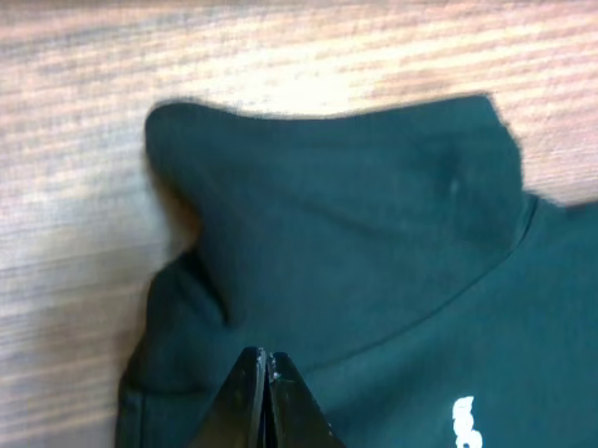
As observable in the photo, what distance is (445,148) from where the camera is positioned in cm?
18.6

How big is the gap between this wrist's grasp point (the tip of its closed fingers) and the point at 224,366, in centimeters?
6.2

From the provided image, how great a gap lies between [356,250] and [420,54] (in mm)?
102

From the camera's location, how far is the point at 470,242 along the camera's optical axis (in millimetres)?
187

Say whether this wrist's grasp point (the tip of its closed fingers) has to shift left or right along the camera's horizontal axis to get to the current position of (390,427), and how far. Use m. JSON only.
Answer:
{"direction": "right", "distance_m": 0.045}

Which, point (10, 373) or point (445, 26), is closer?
point (10, 373)

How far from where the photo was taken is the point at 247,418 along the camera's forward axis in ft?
0.20

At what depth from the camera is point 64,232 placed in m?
0.14

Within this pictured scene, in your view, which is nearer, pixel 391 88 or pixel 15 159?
pixel 15 159

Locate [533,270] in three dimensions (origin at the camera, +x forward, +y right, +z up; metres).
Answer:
(0.194, 0.108, -0.022)

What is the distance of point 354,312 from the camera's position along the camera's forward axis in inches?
6.63

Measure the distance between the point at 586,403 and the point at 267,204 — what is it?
0.558 feet

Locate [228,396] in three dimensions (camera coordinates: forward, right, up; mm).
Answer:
(68, -12, -29)

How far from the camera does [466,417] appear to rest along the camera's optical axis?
0.17m

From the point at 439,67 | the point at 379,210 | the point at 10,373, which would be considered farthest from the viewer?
the point at 439,67

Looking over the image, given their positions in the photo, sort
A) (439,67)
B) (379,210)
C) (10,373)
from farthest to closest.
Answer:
(439,67)
(379,210)
(10,373)

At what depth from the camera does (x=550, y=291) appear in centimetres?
19.5

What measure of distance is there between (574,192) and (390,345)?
0.416 feet

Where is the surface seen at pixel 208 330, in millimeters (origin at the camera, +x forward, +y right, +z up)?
(152, -34, -40)

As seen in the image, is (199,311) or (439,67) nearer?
(199,311)

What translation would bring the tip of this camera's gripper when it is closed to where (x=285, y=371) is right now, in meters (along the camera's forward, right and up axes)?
(-0.016, 0.006, 0.005)

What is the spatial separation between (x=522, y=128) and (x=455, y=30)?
0.194 ft

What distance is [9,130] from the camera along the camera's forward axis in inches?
5.67

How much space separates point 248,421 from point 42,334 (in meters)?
0.11

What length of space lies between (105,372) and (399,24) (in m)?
0.20

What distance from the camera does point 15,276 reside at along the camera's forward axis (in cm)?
13.8

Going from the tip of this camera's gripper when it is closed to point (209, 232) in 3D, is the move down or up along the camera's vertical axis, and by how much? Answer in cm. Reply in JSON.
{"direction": "up", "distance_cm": 3.1}
